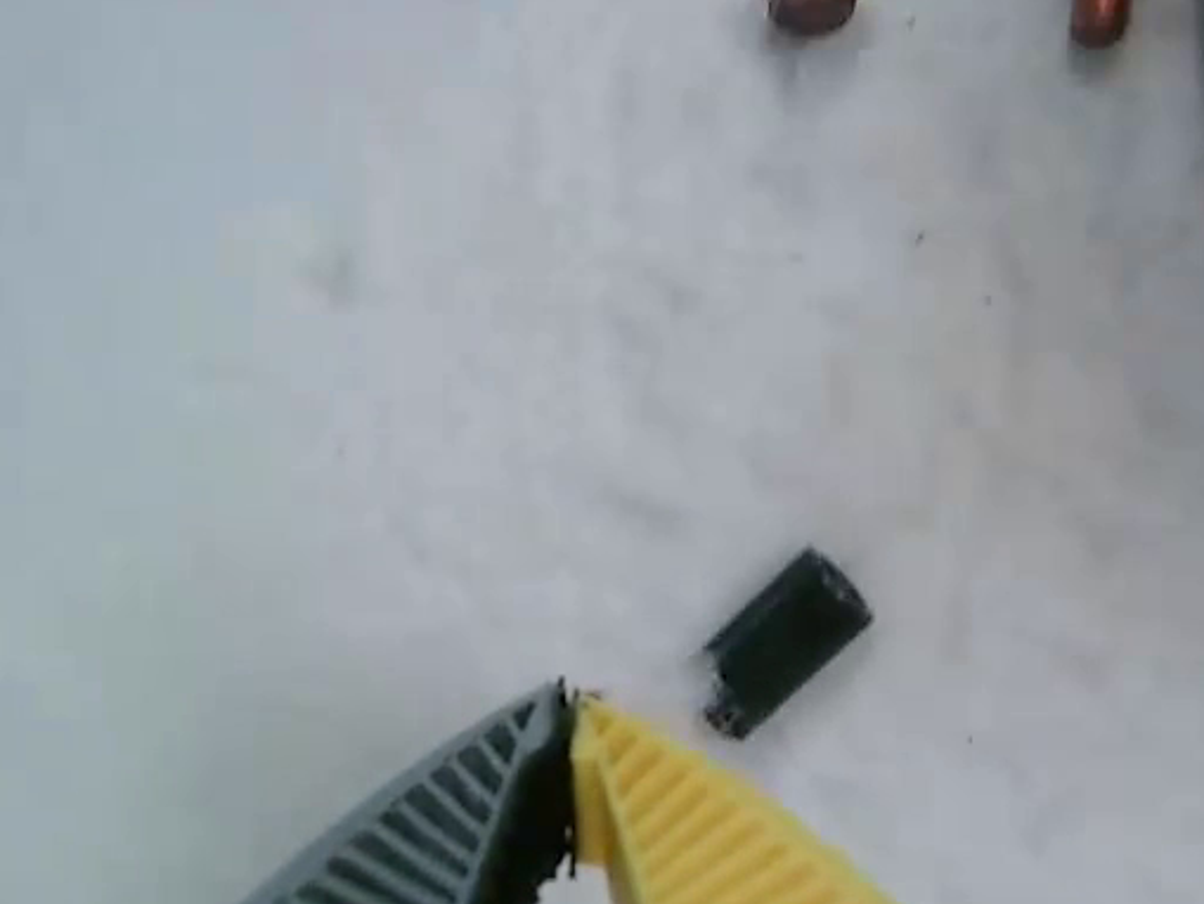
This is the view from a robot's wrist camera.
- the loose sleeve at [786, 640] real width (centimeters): 1.8
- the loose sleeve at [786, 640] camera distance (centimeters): 18.7
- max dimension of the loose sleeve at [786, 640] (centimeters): 3.5
